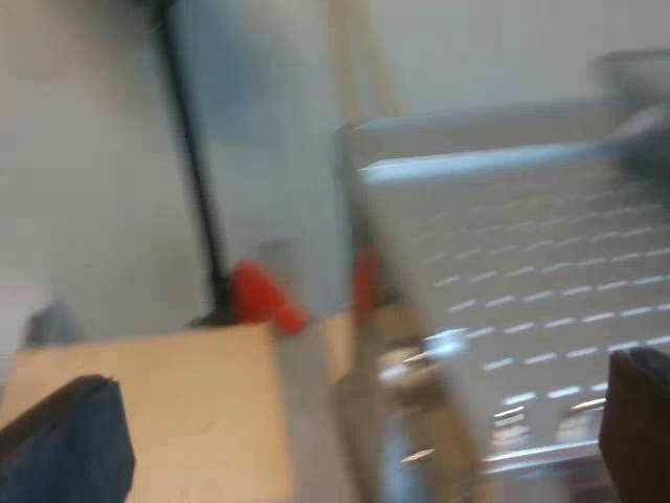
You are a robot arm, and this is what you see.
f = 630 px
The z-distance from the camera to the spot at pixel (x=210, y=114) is 874 mm.
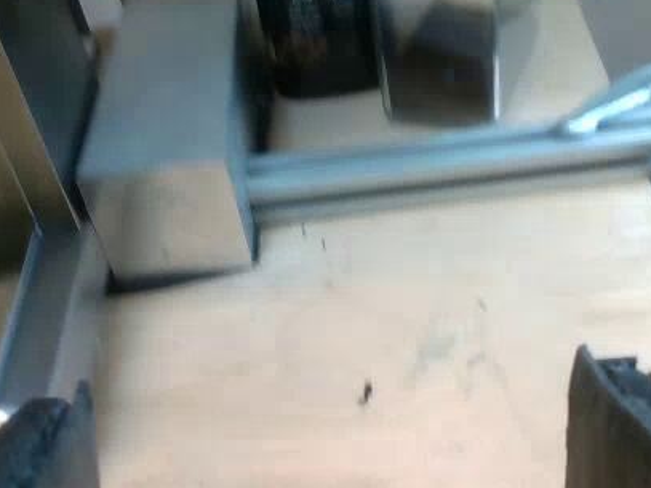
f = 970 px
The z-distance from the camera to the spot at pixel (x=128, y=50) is 593 mm.
